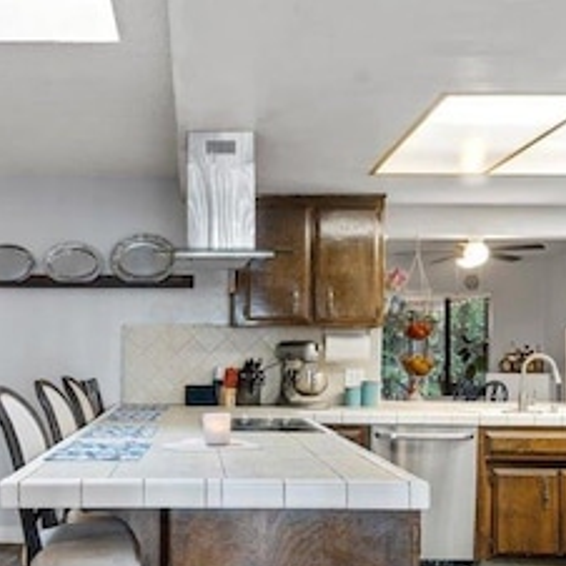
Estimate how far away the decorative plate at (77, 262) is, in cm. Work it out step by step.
Edge pixels: (43, 262), (103, 262)
Real size ~ 36.0 cm
Size in pixels = 103 - 43 = 60 px
Focal length ~ 910 px
Depth = focal length * real size / size in pixels = 910 * 36.0 / 60 = 546.0 cm
